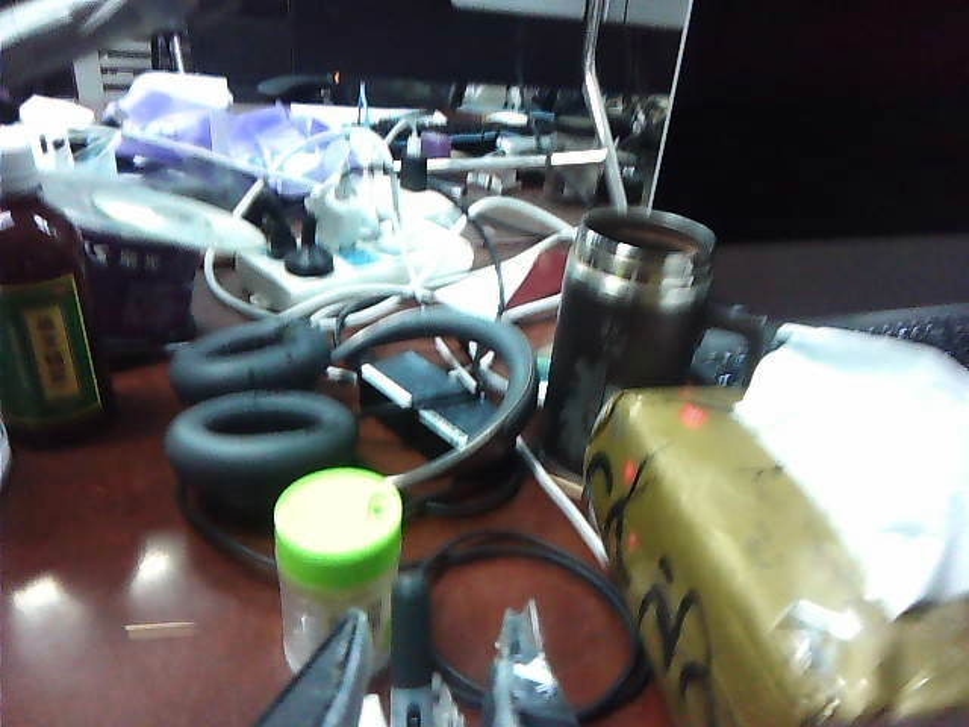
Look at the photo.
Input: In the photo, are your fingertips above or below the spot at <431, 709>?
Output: The fingertips appear above the spot at <431, 709> in the photo.
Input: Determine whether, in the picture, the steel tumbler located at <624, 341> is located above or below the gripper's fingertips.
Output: The steel tumbler located at <624, 341> appears above the gripper's fingertips in the picture.
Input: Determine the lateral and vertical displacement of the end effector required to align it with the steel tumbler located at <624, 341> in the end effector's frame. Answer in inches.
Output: Go 3.0 inches right and 4.2 inches down.
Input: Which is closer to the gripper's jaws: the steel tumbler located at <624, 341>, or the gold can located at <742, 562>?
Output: That's the gold can.
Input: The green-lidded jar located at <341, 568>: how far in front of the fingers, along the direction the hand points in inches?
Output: About 4.8 inches.
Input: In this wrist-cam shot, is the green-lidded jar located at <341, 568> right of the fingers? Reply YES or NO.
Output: NO
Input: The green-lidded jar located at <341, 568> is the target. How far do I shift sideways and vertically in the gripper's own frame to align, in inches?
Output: It's 2.0 inches left and 4.9 inches down.
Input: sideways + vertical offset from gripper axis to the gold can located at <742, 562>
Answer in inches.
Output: It's 4.0 inches right and 4.8 inches down.
